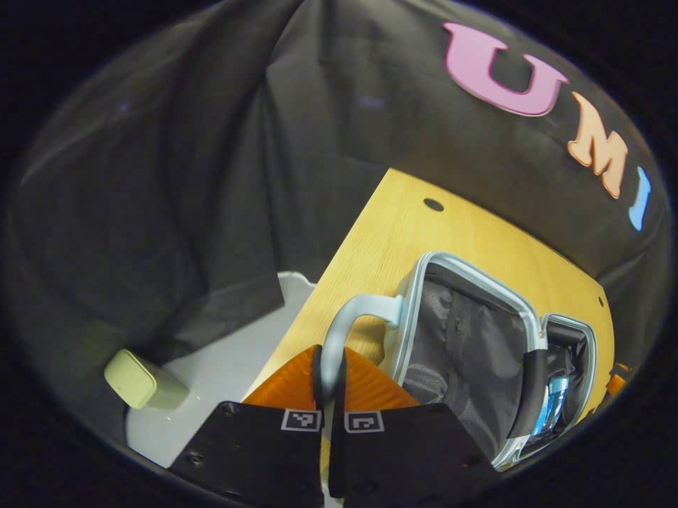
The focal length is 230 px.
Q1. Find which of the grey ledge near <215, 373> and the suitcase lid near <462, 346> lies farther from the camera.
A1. grey ledge

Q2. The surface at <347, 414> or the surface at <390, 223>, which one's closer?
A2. surface at <347, 414>

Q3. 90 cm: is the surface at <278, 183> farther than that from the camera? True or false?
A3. False

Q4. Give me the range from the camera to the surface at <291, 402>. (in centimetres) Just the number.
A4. 7.2

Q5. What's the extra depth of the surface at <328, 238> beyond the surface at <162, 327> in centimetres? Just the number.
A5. 31.8

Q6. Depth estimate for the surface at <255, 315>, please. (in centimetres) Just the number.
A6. 89.6

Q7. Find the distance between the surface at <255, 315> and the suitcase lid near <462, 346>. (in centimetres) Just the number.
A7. 86.7

